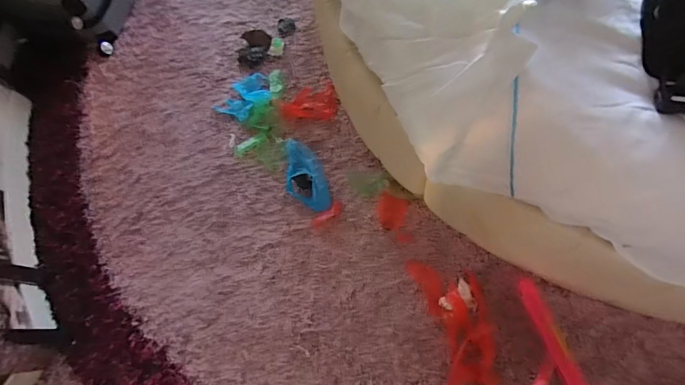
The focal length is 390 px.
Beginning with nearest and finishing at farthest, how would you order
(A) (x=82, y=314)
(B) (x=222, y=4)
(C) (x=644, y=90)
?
(C) (x=644, y=90) < (A) (x=82, y=314) < (B) (x=222, y=4)

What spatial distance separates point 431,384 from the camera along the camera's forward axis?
103.6 centimetres

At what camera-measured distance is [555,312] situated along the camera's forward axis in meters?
1.039

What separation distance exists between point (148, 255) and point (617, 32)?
134.4 centimetres

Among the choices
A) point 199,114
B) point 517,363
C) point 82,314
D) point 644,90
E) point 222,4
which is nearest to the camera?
point 644,90

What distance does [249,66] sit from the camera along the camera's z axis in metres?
1.433

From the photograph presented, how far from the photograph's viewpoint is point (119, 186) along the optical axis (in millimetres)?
1332

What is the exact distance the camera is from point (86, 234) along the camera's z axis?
128.2 centimetres

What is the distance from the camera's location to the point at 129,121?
140.6 cm

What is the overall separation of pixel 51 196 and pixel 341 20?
3.747 feet

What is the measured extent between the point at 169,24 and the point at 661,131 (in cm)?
160.3

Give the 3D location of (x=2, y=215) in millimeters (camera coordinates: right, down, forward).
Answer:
(-1059, 72, 1209)

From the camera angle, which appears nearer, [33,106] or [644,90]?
[644,90]

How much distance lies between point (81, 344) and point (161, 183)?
54.5 cm

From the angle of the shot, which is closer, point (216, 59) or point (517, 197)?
point (517, 197)

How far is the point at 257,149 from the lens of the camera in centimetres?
131.7

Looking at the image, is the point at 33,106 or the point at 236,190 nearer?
the point at 236,190

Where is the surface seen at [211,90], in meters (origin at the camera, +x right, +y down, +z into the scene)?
(-0.487, -0.380, 1.439)

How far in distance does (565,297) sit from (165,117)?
1412mm

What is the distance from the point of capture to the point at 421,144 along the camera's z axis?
32.80 inches

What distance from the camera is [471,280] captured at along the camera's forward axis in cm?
108.0

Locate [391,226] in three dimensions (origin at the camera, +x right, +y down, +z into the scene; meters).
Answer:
(0.148, 0.102, 1.178)

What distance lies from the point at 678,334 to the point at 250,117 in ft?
4.521
